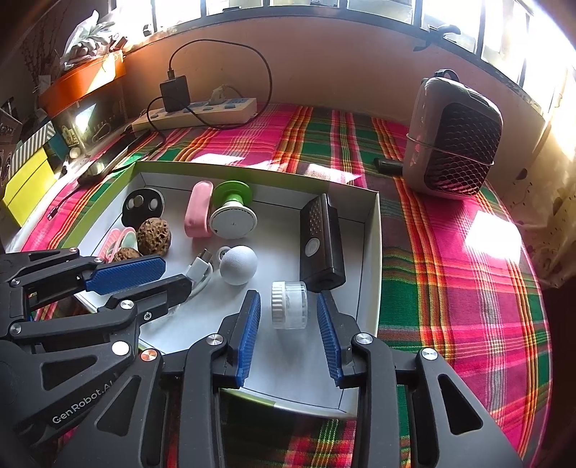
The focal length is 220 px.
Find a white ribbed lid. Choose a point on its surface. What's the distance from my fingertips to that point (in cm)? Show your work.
Where the fingertips would meet: at (288, 302), depth ≈ 12.9 cm
White ribbed lid: at (288, 306), depth ≈ 10.9 cm
Ahead = object depth − fingertip depth = 10.9 − 12.9 = -2.0 cm
Right of the fingertips ≈ 0.0 cm
Down from the fingertips ≈ -0.4 cm
Total distance = √(ahead² + right² + down²) = √((-2.0)² + 0.0² + (-0.4)²) = 2.0 cm
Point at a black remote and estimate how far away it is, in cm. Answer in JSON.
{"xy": [320, 241], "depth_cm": 13.4}
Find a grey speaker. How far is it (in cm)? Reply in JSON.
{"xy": [453, 140], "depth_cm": 14.7}
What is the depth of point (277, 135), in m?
0.285
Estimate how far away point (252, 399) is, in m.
0.073
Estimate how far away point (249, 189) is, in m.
0.166
